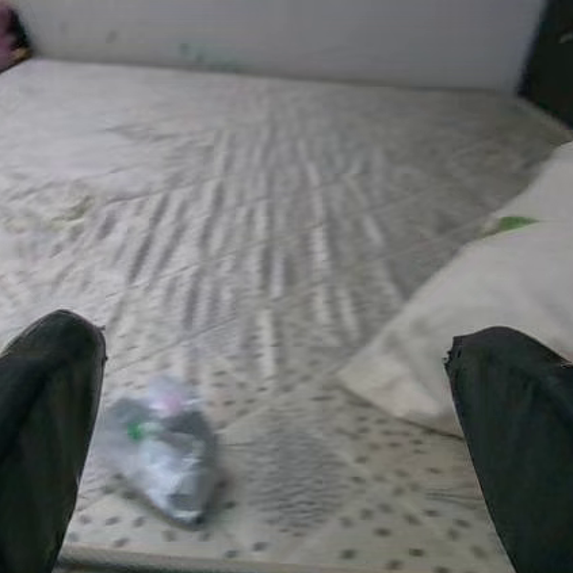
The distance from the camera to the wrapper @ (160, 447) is 323 millimetres.
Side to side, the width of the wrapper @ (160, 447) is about 82 millimetres.
